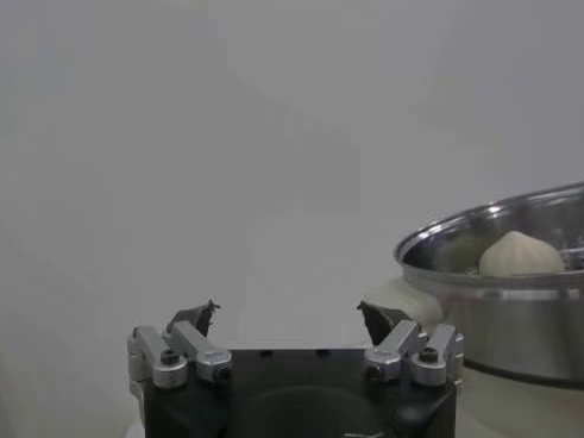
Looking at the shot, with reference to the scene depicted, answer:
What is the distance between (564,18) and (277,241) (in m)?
0.613

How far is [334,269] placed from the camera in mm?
679

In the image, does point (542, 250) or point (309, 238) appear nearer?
point (542, 250)

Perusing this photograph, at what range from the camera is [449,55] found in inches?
26.15

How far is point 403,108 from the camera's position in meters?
0.663

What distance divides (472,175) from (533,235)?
27.3 centimetres

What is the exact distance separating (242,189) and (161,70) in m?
0.223

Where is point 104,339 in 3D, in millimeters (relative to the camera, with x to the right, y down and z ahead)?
(-313, 201, 629)

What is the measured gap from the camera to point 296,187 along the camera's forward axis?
0.651m

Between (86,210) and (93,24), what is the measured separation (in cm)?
28.3

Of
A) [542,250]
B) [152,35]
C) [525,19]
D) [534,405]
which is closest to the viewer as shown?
[534,405]

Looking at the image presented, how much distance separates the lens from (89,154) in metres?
0.591

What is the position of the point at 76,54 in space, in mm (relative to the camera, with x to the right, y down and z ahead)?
(-328, -250, 572)

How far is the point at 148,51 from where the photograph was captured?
58.9 centimetres

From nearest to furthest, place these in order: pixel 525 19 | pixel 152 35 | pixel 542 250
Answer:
pixel 542 250
pixel 152 35
pixel 525 19

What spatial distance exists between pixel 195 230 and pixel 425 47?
483 millimetres

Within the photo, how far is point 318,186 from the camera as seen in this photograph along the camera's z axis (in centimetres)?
65.6

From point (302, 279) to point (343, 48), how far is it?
0.385 m

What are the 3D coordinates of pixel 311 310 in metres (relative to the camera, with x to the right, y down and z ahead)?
(0.032, 0.158, 0.682)

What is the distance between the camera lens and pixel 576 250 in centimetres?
43.1

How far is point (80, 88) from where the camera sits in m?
0.578

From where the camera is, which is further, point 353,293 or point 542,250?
point 353,293
